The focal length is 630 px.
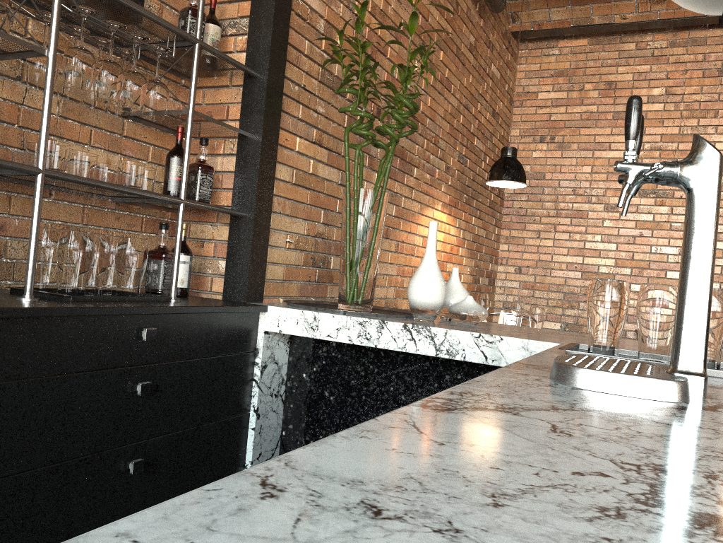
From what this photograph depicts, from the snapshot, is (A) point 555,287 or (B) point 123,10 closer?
(B) point 123,10

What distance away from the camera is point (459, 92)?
4.75 metres

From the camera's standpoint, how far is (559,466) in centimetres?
58

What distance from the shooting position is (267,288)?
2672mm

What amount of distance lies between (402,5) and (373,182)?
110cm

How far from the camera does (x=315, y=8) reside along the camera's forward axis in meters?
2.83

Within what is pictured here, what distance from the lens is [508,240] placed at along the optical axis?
6268 millimetres

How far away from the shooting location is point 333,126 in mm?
3066

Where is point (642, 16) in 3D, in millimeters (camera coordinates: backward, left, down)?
(-5440, -2439, -2212)

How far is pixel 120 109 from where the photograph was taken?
2199 millimetres

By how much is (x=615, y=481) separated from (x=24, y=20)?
7.23ft

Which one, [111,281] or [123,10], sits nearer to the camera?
[123,10]

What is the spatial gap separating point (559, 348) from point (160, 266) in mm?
1468

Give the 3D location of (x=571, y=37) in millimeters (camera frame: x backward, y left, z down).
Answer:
(-6085, -2041, -2275)

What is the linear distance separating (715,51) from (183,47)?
16.8ft

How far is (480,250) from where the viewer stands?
5654 mm

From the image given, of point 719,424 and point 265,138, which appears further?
point 265,138

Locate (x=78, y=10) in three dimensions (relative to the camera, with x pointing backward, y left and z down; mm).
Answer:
(-1844, 833, -766)

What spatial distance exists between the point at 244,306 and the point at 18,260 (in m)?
0.77

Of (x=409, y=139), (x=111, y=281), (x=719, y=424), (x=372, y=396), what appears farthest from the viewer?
(x=409, y=139)

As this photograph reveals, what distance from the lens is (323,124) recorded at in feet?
9.75

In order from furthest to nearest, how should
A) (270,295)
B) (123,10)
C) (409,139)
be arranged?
(409,139)
(270,295)
(123,10)

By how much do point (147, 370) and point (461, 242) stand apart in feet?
11.6
